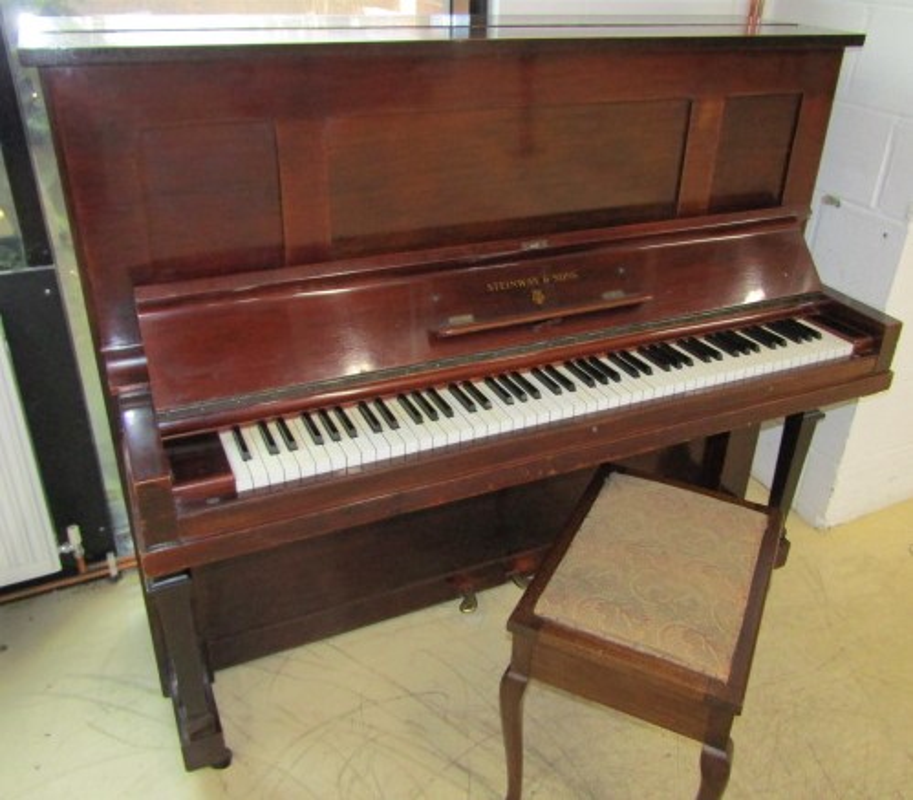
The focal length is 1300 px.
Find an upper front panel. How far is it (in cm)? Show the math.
Pixel: (416, 149)
Opposite edges: (70, 182), (827, 110)
Size in the image = sqrt((827 - 70)**2 + (182 - 110)**2) = 760 px
Real size ~ 136.5 cm
Depth = focal length * real size / size in the image = 1300 * 136.5 / 760 = 233.5 cm
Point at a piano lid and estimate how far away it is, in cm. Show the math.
Pixel: (363, 33)
Opposite edges: (19, 33), (853, 33)
Size in the image = 853 - 19 = 834 px
Real size ~ 146.0 cm
Depth = focal length * real size / size in the image = 1300 * 146.0 / 834 = 227.6 cm
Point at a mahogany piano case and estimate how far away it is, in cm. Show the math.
Pixel: (430, 297)
Opposite edges: (108, 385), (811, 187)
Size in the image = sqrt((811 - 108)**2 + (385 - 187)**2) = 730 px
Real size ~ 131.8 cm
Depth = focal length * real size / size in the image = 1300 * 131.8 / 730 = 234.7 cm
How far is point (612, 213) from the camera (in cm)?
259.1
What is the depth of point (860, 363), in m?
2.573
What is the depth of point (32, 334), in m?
2.607
